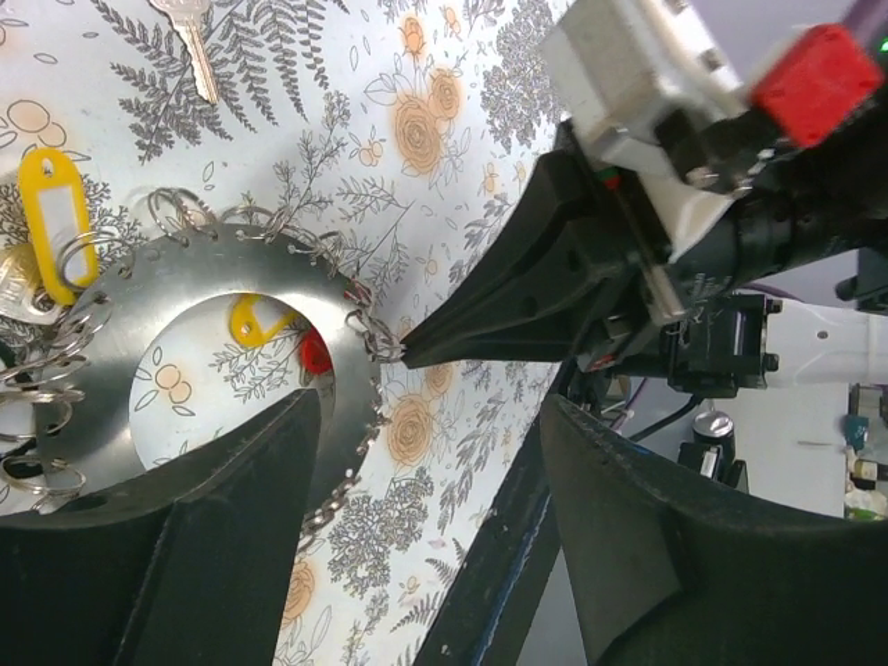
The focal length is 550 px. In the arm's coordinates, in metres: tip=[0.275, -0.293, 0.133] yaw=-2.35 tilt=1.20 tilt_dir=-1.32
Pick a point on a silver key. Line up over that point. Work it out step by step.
Silver key: at (25, 304)
Spot straight below the gripper: (207, 391)
Error right in the image ≈ -0.063 m
Error up in the image ≈ 0.029 m
Image right, in the arm's axes = (cos(yaw), sin(yaw)) = (cos(-2.35), sin(-2.35)) = (-0.703, -0.711)
Image up, in the arm's axes = (-sin(yaw), cos(yaw)) = (0.711, -0.703)
Move = error right × image right + error up × image up = -0.063 × (-0.703, -0.711) + 0.029 × (0.711, -0.703) = (0.065, 0.024) m
Goal = tip + move = (0.275, -0.293) + (0.065, 0.024) = (0.340, -0.269) m
Length of the move = √(0.065² + 0.024²) = 0.069 m
Already lined up (within 0.02 m)? 0.069 ≥ 0.02, so no
